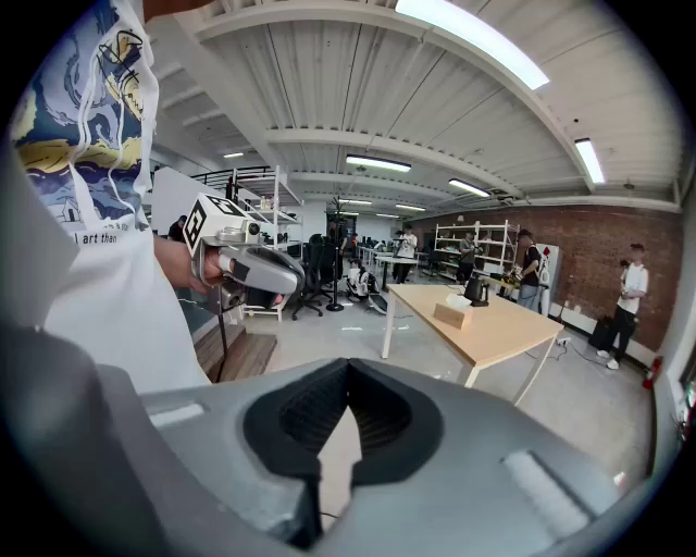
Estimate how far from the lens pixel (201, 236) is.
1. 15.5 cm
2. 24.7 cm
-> 1
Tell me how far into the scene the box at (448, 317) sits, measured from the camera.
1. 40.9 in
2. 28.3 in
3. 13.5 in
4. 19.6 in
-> 2
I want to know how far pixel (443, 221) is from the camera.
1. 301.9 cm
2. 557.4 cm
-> 2
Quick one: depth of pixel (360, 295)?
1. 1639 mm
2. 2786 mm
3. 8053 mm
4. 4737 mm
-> 2
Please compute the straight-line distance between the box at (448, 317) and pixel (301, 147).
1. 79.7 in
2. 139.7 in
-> 2
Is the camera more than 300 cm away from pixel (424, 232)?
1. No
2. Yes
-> 2
